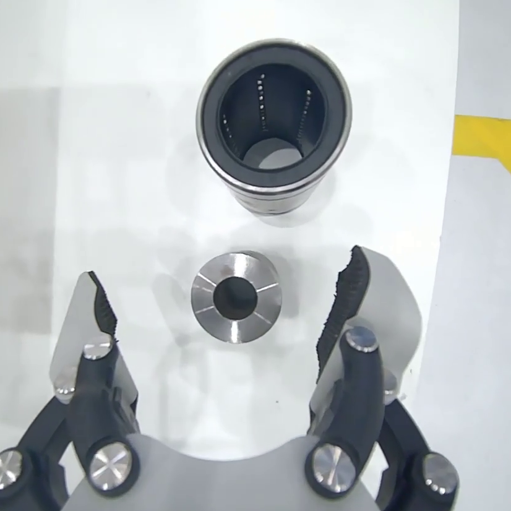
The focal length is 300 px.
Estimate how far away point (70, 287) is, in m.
0.188
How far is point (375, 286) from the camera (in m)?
0.092
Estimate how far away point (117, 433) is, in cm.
6.7
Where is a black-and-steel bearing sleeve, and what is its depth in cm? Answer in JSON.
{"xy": [274, 135], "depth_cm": 15.6}
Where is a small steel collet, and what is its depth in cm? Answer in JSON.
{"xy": [234, 305], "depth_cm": 12.4}
